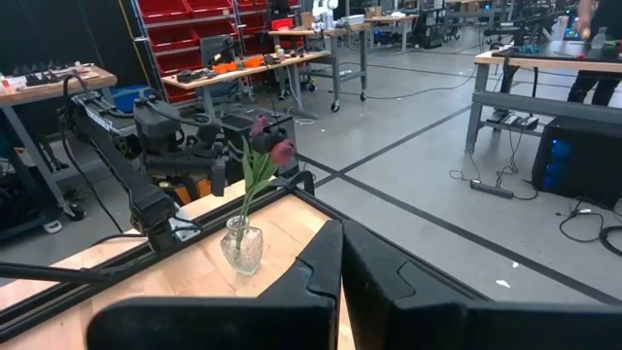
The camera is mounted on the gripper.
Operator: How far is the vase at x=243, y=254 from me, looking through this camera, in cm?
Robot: 65.3cm.
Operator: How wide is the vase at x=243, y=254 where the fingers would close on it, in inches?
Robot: 3.3in.
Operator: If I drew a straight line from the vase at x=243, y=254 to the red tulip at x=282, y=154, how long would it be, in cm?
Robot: 25.1cm.
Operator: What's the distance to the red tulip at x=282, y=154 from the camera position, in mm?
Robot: 533mm.
